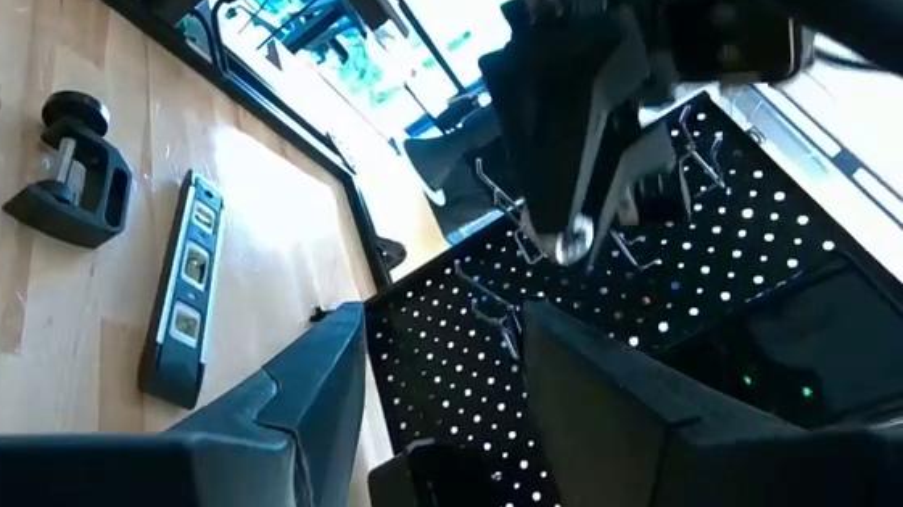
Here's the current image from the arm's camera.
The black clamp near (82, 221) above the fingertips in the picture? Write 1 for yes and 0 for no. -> 1.
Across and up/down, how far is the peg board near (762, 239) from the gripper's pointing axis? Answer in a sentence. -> The in-plane displacement from the gripper axis to the peg board near (762, 239) amounts to 26.9cm right and 8.9cm down.
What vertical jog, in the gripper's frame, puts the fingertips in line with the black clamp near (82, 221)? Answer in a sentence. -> For the arm to point straight at the black clamp near (82, 221), its up/down shift in the gripper's frame is 5.1cm down.
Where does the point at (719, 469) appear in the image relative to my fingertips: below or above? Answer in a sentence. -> The point at (719, 469) appears below the fingertips in the image.
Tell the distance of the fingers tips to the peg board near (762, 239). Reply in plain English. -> Straight-line range from the fingertips to the peg board near (762, 239): 39.6cm.
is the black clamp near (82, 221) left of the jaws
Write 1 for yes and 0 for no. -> 1
